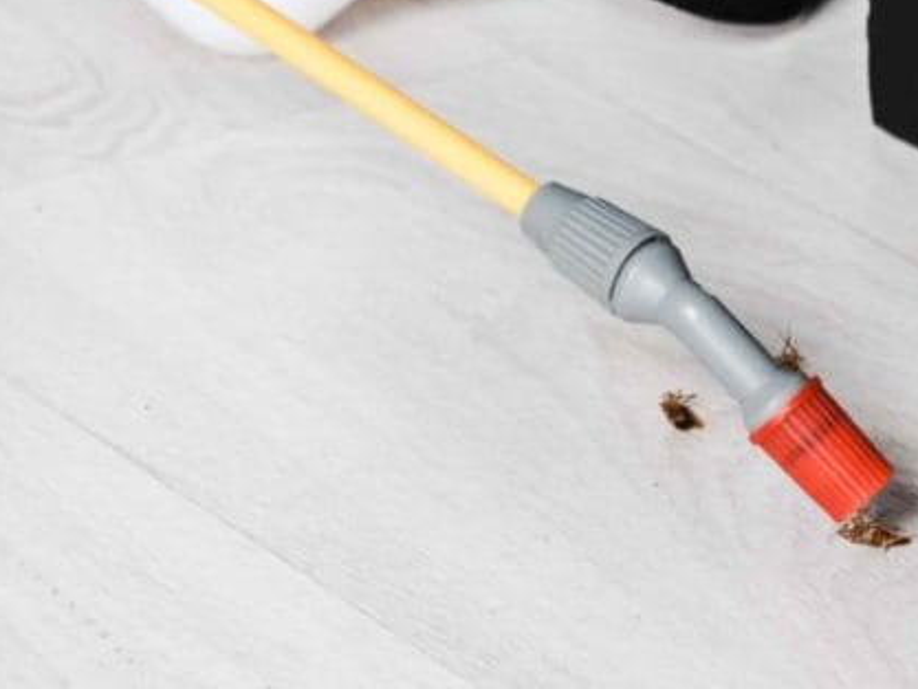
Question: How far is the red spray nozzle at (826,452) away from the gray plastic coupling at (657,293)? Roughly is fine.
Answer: About 5 cm.

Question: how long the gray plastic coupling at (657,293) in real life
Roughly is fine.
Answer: Looks like 7 cm.

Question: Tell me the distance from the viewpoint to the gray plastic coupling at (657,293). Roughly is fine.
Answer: Roughly 100 cm.

